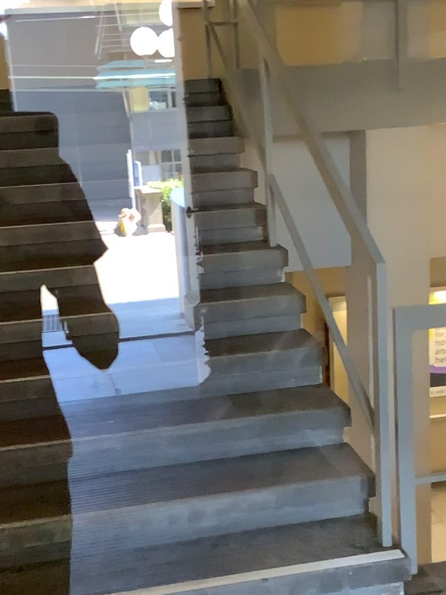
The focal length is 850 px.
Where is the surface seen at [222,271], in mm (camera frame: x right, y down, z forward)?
(-2, -116, 3902)

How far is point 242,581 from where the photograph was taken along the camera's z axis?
2669 mm

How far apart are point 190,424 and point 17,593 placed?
88 centimetres

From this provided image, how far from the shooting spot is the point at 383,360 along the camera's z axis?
2.84 metres

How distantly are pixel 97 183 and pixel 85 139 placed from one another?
425 millimetres

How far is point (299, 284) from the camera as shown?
3.62 metres

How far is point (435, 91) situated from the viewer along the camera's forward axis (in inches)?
195

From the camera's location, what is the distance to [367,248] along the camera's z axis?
8.89 feet

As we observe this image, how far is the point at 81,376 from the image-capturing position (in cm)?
336

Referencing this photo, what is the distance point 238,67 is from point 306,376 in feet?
6.22

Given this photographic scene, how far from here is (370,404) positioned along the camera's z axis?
9.64ft

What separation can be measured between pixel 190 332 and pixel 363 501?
1.06 metres

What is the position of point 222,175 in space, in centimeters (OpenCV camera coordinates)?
(0, -63, 442)

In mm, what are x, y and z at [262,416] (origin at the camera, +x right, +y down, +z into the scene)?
(152, 458, 3255)

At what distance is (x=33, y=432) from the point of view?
4.76 ft

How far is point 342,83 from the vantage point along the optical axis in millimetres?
4777
